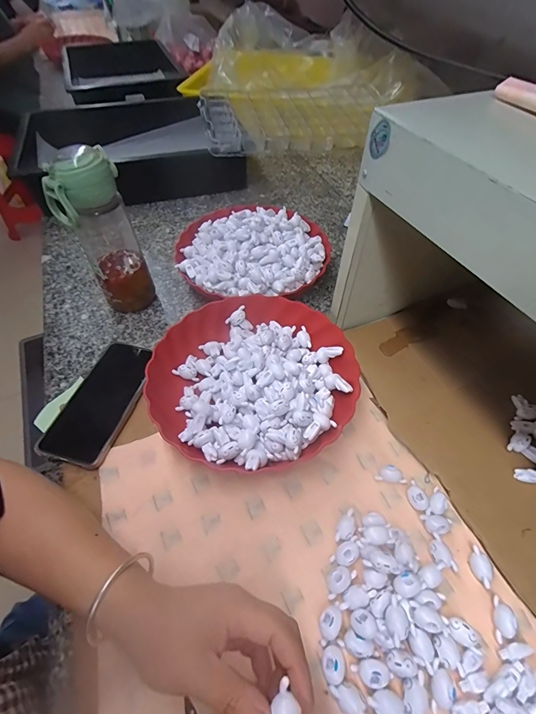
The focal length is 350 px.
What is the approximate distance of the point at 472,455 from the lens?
0.382 m

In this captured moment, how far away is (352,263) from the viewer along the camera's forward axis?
0.400 m

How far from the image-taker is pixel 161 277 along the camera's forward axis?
59.2cm

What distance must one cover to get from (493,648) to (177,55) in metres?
1.642

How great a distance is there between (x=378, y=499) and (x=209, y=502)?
17.7cm

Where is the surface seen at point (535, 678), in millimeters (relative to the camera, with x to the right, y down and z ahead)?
(215, 257, 273)

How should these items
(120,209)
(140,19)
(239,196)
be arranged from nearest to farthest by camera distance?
1. (120,209)
2. (239,196)
3. (140,19)

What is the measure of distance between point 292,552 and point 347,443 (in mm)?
132

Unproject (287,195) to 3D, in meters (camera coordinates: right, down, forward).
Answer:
(0.042, -0.342, 0.753)

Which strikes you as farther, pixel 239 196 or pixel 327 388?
pixel 239 196

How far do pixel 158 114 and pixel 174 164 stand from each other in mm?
252

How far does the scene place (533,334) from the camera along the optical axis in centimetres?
45.9

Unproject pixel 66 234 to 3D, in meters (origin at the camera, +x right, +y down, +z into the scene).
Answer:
(-0.370, -0.225, 0.662)

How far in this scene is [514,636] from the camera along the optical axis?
0.942 feet

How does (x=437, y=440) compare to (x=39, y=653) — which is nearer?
(x=39, y=653)

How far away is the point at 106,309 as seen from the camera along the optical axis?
54.1cm

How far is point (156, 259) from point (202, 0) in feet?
7.743

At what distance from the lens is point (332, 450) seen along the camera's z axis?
1.319 feet

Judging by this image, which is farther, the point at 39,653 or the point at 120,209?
the point at 120,209

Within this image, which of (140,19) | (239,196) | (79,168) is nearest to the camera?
(79,168)

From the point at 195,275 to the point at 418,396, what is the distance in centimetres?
34.6

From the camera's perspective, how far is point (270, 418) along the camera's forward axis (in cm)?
37.9

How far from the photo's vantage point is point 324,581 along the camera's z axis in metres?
0.321
